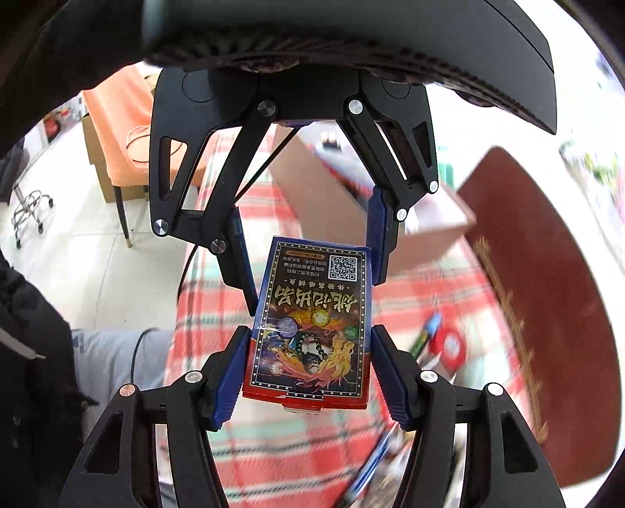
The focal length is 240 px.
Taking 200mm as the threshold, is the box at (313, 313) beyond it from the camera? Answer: Nope
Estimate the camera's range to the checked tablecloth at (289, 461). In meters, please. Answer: 0.182m
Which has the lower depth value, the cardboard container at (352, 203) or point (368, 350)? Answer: Point (368, 350)
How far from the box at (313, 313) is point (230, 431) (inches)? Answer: 7.0in
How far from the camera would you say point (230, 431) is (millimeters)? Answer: 185mm
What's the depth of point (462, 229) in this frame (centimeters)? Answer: 31.6cm
